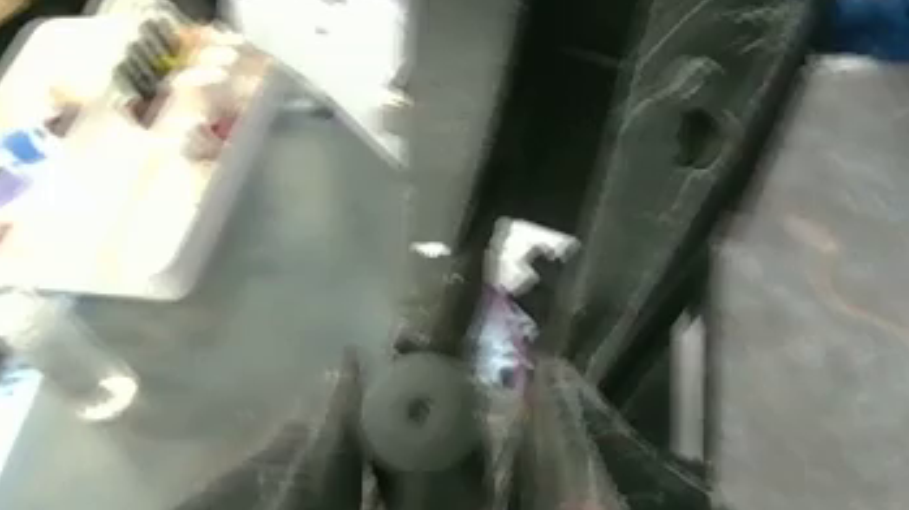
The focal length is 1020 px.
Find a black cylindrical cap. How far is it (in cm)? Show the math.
Location: (423, 409)
Opposite edges: (371, 456), (485, 444)
Size in the image = sqrt((485 - 371)^2 + (456 - 444)^2) = 115 px
True size: about 1.3 cm
Distance from the camera = focal length * true size / size in the image = 1020 * 1.3 / 115 = 11.5 cm
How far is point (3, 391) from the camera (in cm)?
73.4
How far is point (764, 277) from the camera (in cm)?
61.4
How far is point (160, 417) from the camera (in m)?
0.679
